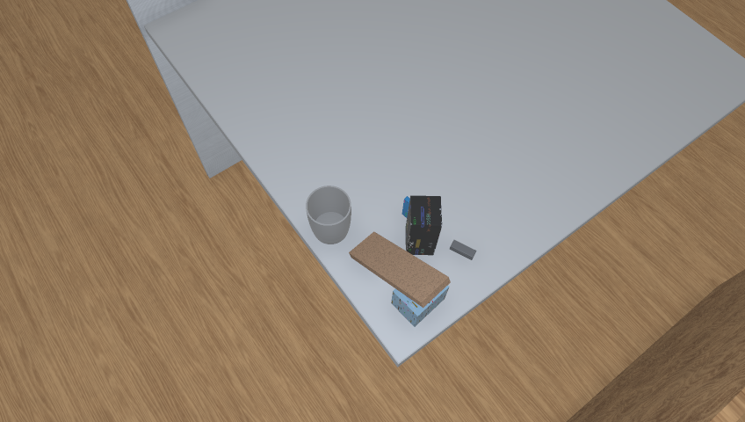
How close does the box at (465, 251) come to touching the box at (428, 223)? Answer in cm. 3.3
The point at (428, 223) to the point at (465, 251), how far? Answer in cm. 15.2
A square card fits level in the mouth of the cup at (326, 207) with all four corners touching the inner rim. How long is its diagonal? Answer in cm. 8.2
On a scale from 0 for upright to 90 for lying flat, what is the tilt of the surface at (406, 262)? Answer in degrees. 60
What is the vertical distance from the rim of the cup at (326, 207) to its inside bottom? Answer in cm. 9.5
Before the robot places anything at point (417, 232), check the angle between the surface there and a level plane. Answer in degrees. 90
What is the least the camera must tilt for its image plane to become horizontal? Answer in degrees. 27
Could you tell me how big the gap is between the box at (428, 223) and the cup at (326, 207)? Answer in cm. 11.2
